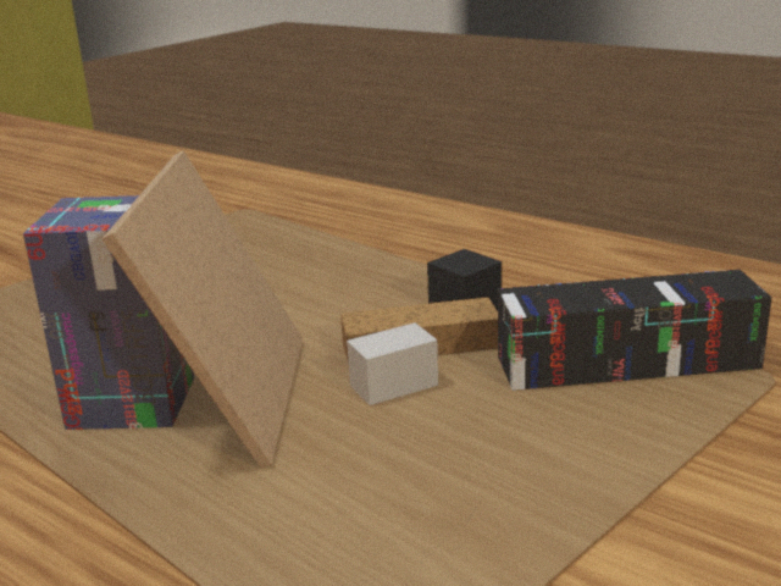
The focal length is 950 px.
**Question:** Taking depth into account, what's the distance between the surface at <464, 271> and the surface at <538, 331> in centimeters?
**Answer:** 9.9

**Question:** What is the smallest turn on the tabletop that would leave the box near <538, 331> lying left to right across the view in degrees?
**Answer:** 5

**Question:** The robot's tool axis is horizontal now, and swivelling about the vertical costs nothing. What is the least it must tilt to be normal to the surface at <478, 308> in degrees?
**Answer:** 90

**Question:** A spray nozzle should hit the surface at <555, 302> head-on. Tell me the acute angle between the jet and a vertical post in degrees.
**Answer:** 0

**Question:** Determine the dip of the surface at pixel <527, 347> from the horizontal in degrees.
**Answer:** 90

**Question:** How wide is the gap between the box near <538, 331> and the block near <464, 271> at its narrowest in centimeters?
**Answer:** 4.8

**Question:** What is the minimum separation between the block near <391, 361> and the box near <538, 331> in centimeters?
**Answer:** 4.0

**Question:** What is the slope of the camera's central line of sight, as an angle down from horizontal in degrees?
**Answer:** 24

